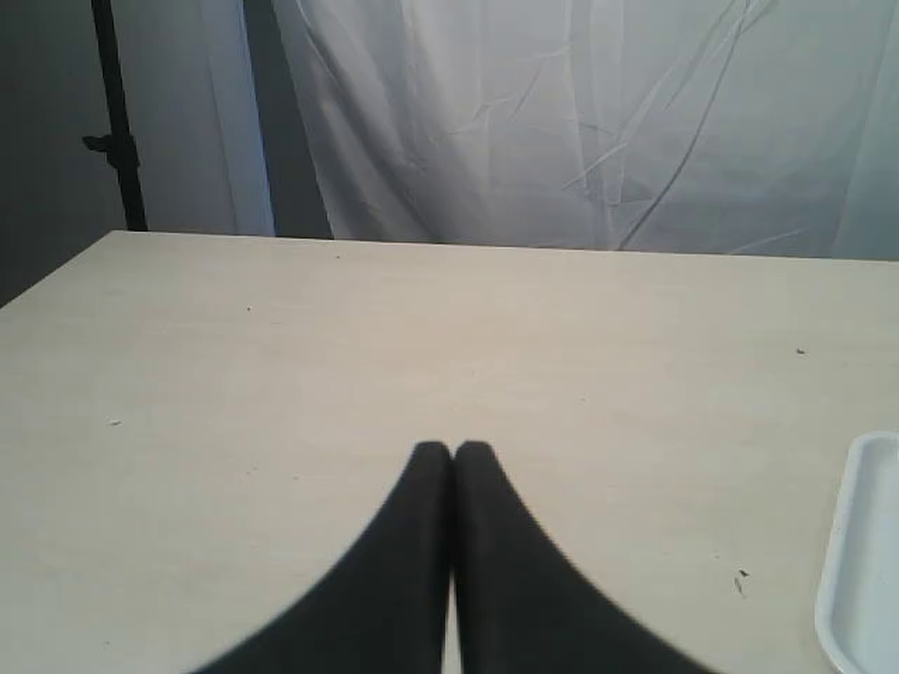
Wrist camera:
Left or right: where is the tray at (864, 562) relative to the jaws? right
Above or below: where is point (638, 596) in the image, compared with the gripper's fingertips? below
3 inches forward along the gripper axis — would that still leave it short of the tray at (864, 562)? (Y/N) Y
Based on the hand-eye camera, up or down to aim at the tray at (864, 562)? down
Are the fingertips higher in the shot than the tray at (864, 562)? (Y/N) Y
